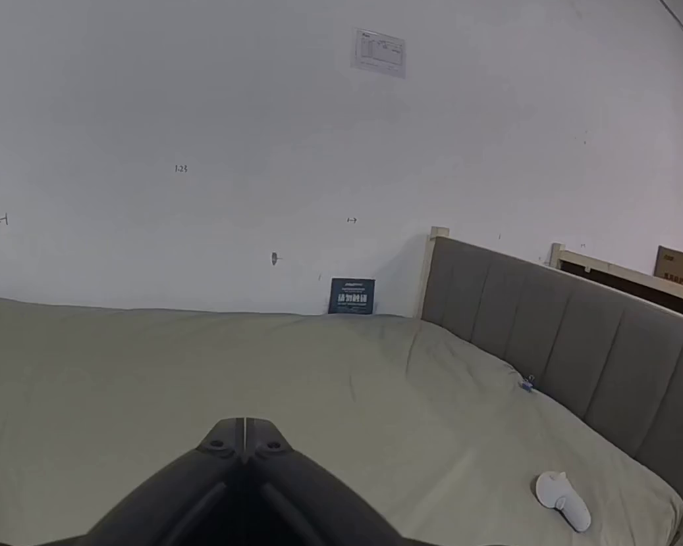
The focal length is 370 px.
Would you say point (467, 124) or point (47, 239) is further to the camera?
point (467, 124)

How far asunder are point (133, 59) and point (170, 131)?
0.286 meters

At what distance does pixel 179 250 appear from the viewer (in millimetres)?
1138

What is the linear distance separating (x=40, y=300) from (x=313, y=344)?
94.7 cm

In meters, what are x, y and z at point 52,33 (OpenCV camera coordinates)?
(-0.909, -0.818, 0.804)

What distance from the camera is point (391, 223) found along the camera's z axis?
1.393m

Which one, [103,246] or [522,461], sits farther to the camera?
[103,246]

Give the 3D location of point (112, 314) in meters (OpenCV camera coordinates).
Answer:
(-0.668, 0.129, 0.958)

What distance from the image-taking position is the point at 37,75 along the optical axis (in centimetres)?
82.4

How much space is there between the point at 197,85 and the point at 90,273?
2.390ft

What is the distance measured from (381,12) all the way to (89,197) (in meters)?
1.252

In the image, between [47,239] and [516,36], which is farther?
[516,36]

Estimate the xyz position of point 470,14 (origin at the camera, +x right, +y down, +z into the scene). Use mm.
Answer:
(624, -1079, 1331)

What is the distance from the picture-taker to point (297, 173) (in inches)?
48.28

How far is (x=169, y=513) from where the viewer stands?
0.058 metres

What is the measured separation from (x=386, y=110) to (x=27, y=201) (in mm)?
1307

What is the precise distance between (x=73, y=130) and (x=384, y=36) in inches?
45.63

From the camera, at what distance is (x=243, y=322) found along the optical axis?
110.7cm

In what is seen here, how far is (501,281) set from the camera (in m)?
1.037

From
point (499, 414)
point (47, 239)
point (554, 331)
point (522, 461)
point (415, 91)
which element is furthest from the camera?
point (415, 91)

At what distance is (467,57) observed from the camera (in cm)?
136.5

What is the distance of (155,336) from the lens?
88.1 centimetres

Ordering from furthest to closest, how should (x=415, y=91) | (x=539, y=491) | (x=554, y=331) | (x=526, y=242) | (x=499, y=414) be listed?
(x=526, y=242)
(x=415, y=91)
(x=554, y=331)
(x=499, y=414)
(x=539, y=491)
